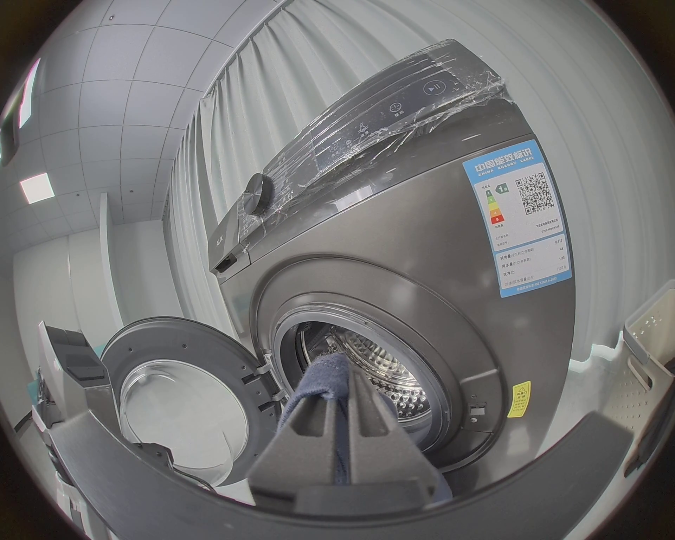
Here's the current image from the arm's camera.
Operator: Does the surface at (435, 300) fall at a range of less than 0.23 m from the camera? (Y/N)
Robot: Y
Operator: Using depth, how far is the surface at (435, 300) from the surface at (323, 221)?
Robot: approximately 0.137 m
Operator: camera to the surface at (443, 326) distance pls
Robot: approximately 0.153 m
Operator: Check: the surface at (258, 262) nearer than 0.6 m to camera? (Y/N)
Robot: Y
